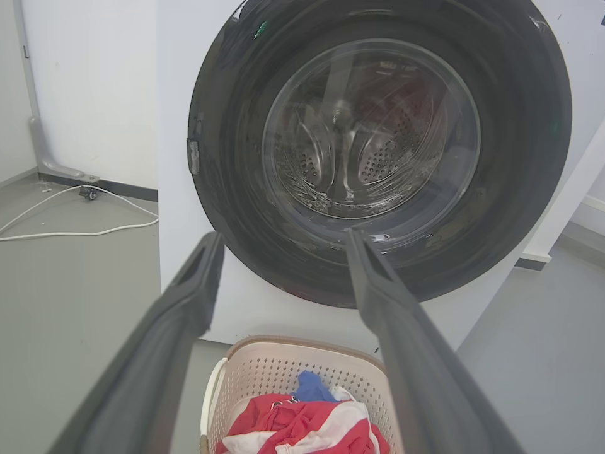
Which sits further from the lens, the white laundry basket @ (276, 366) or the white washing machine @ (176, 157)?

white laundry basket

